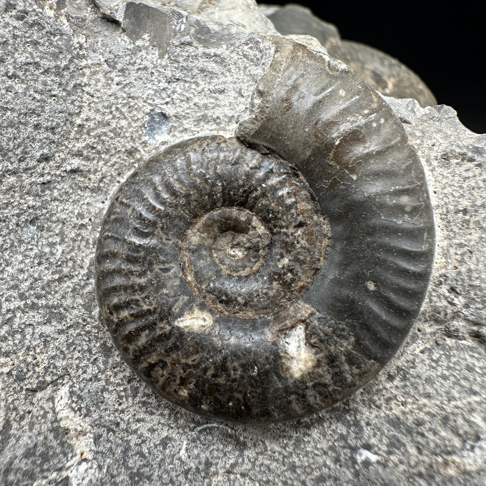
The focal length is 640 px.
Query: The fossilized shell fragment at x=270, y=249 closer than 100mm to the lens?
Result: Yes.
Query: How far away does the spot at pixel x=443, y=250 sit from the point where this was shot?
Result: Roughly 79mm.
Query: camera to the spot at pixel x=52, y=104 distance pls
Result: Roughly 78mm.
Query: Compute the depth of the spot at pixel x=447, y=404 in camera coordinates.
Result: Roughly 76mm.
